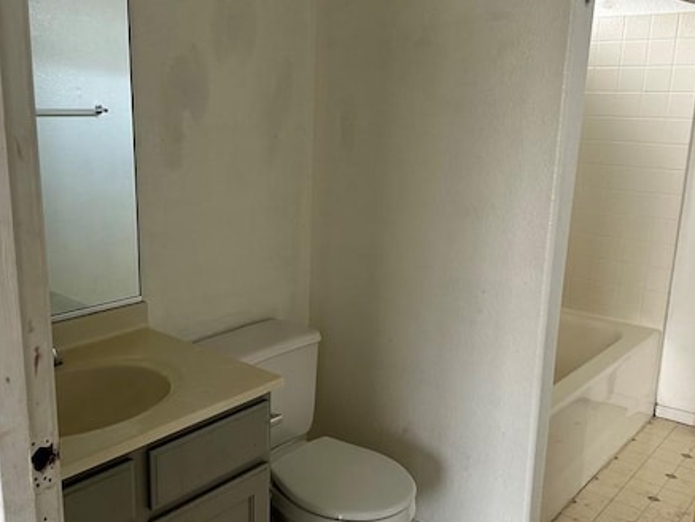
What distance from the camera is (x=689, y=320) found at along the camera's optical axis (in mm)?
3359

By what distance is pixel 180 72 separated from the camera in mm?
1952

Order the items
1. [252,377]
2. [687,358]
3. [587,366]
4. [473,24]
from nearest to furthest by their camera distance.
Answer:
1. [252,377]
2. [473,24]
3. [587,366]
4. [687,358]

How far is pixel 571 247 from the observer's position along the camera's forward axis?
3.64 metres

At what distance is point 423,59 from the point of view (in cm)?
218

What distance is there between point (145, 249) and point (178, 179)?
229 millimetres

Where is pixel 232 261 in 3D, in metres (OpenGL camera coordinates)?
(-0.37, 0.00, -2.24)

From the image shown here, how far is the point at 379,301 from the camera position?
7.92 ft

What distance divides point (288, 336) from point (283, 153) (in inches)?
24.6

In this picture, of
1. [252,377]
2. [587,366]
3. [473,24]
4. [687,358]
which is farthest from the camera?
[687,358]

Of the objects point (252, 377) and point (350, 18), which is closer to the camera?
point (252, 377)

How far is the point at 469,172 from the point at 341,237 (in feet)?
1.80

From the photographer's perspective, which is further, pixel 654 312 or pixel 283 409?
pixel 654 312

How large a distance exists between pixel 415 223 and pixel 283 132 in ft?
1.77

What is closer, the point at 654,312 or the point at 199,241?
the point at 199,241

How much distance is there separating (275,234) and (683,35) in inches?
82.0

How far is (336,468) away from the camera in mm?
2107

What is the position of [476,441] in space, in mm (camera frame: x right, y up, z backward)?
(410, -580, -2271)

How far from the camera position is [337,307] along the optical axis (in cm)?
253

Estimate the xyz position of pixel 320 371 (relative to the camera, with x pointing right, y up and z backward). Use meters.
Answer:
(-0.10, -0.42, -2.63)

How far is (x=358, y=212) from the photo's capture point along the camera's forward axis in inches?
95.0

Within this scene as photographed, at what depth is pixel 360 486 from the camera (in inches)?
79.8

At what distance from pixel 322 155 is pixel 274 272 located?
0.45 m
